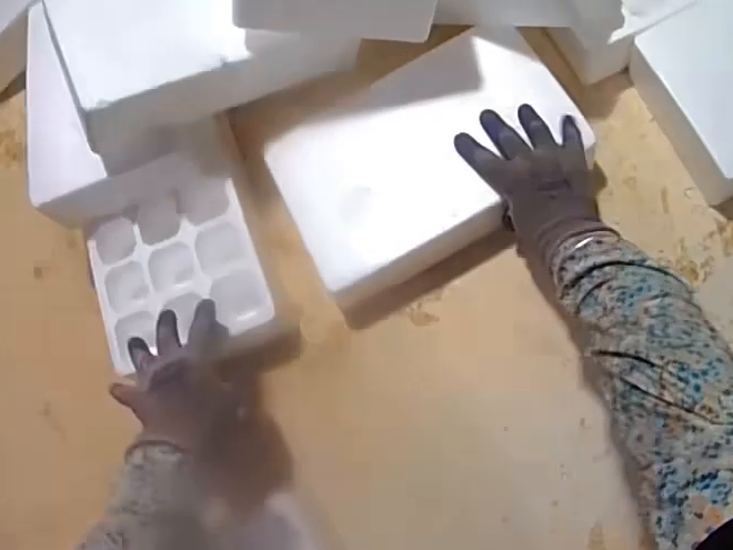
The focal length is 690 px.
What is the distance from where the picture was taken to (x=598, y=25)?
0.63 meters

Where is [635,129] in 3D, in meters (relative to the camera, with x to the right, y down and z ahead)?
(0.288, -0.143, 0.677)

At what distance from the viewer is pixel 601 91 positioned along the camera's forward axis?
68.5 centimetres

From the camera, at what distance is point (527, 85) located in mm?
636

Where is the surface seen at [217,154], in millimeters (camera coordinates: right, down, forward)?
(-152, -121, 678)

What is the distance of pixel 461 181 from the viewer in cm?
61.3

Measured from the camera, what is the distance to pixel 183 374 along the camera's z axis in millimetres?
527

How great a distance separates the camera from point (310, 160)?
2.226 ft

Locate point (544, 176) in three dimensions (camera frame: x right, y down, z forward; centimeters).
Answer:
(15.5, -8.1, 57.6)

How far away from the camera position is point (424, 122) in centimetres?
65.5

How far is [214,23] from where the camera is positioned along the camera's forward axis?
1.949 feet

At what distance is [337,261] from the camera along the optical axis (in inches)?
24.80
